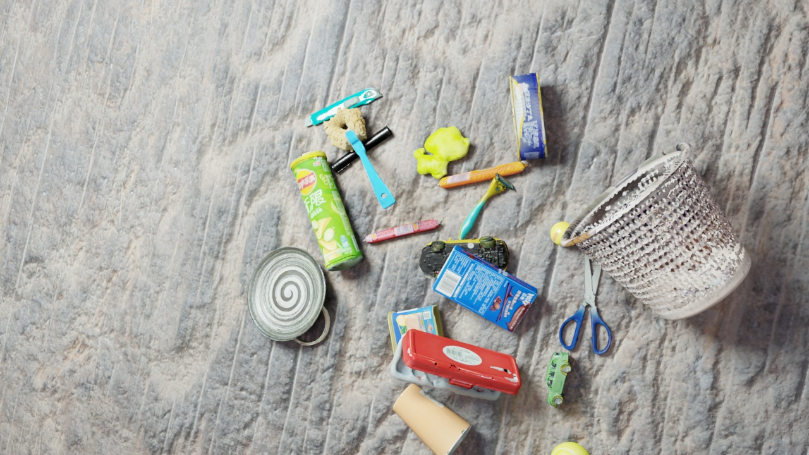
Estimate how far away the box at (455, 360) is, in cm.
95.1
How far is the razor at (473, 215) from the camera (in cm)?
101.2
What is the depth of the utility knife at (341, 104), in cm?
111.1
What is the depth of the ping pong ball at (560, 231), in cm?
96.3
